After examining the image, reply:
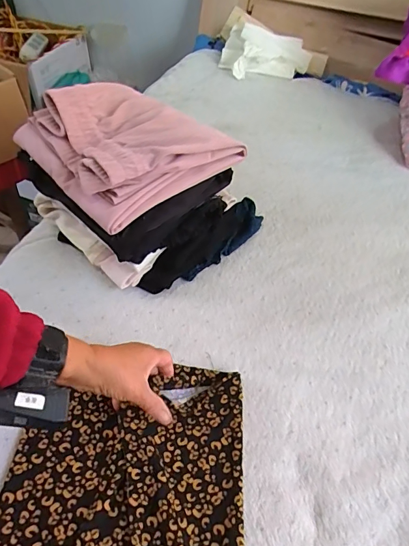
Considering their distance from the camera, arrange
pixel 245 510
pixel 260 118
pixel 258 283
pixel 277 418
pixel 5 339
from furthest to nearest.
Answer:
pixel 260 118 → pixel 258 283 → pixel 277 418 → pixel 245 510 → pixel 5 339

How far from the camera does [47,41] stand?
1.30 meters

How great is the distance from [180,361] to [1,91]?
66.7cm

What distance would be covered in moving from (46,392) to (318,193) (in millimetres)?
638

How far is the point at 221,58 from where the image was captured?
1.06 m

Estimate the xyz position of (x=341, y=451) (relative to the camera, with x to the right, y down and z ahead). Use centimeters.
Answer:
(16.5, 21.5, 48.1)

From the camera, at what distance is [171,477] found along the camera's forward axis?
17.44 inches

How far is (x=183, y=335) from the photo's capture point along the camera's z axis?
0.57 metres

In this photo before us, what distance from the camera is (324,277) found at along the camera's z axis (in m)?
0.66

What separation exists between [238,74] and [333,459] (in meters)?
0.92

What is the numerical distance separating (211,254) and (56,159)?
277mm

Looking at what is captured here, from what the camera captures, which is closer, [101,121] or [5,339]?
[5,339]

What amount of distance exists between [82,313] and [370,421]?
41.7 cm

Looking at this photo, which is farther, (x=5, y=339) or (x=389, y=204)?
(x=389, y=204)

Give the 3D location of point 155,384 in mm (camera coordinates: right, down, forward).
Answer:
(-58, 134, 481)

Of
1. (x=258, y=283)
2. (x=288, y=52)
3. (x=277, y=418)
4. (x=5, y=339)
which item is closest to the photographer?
(x=5, y=339)

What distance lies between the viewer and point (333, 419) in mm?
509

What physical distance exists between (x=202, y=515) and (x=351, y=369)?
272 millimetres

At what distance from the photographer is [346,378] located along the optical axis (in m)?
0.54

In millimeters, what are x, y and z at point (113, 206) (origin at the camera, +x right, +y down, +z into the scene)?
(-117, -86, 517)

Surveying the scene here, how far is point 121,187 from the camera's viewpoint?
0.51 meters

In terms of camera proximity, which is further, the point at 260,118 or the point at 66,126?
the point at 260,118

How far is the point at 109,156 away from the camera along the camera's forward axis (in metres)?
0.51
